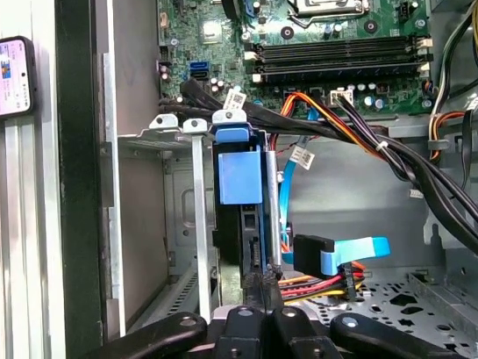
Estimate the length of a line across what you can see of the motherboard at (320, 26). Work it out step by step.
Physical size ≈ 24.2 cm
Edge pixels: (159, 26), (427, 26)
Size in pixels = 427 − 159 = 268 px
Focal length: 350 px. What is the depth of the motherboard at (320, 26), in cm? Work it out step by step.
Distance = focal length × physical size / size in pixels = 350 × 24.2 / 268 = 31.6 cm
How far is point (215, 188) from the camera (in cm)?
17.8
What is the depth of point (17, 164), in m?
0.351
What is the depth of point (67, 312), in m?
0.162
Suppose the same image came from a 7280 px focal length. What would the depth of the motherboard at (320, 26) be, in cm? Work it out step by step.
Distance = focal length × physical size / size in pixels = 7280 × 24.2 / 268 = 657.4 cm
